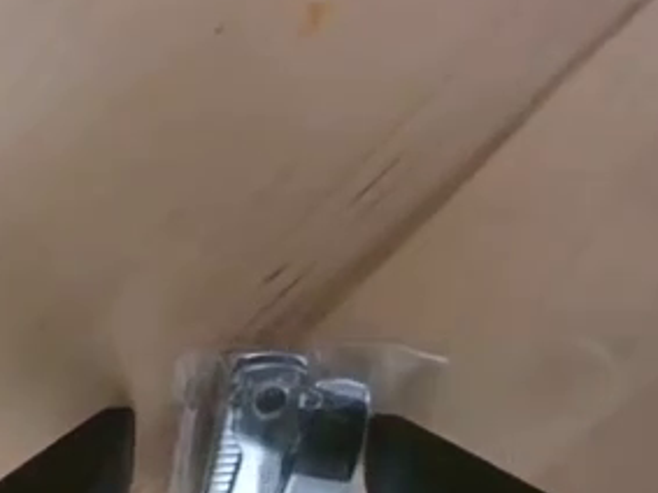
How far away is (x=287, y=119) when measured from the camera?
9.4 cm

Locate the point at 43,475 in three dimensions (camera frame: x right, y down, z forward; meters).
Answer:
(-0.030, 0.024, 0.075)

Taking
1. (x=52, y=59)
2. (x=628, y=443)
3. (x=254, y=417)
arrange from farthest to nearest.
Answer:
(x=628, y=443)
(x=254, y=417)
(x=52, y=59)

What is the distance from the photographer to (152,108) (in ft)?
0.292

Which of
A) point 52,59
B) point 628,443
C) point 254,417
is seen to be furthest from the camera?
point 628,443

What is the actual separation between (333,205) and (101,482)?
45 millimetres

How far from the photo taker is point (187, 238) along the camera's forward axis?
95mm

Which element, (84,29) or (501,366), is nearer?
(84,29)

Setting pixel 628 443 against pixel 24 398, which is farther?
pixel 628 443

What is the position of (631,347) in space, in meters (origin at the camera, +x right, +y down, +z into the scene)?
(0.043, 0.015, 0.119)

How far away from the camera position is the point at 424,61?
0.096 metres

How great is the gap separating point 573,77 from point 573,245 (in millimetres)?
23

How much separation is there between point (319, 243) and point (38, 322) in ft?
0.125

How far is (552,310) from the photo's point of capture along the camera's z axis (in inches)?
4.47

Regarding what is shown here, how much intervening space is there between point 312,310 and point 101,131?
0.037 metres

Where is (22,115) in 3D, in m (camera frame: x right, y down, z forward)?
(-0.036, -0.016, 0.085)

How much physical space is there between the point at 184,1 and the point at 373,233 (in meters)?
0.038

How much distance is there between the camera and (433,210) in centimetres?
10.4

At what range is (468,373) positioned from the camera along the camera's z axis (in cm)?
11.4

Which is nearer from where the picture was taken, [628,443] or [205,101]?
[205,101]

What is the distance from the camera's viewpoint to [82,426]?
0.092m

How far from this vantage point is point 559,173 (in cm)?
10.7

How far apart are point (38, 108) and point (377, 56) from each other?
1.60 inches
